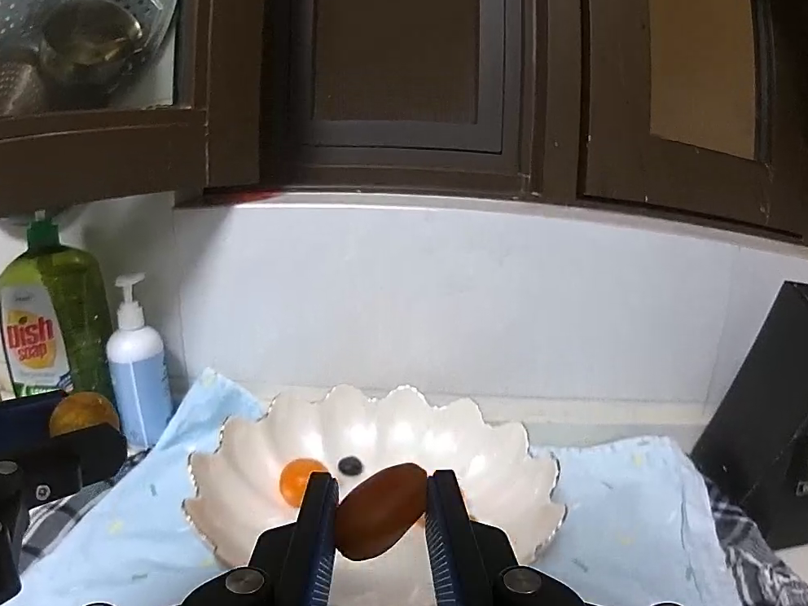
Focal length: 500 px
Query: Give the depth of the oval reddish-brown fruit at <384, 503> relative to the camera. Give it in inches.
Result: 4.5 in
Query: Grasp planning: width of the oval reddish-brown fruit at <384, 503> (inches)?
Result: 0.6 in
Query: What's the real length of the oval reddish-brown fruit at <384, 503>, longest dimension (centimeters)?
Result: 2.9 cm
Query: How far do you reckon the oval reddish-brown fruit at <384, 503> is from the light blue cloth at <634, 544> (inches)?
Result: 13.9 in
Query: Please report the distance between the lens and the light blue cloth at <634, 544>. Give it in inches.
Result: 14.4 in
